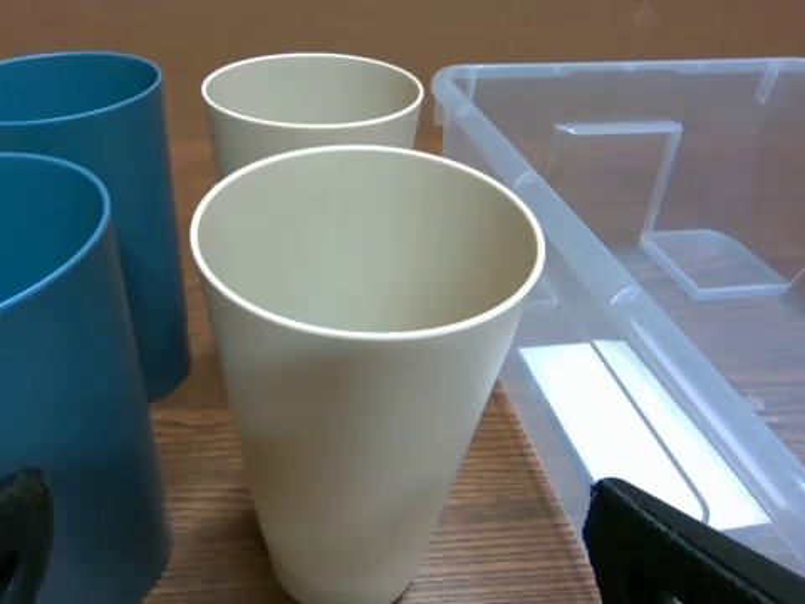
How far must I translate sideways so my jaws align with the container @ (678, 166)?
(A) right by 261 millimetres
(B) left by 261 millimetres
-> A
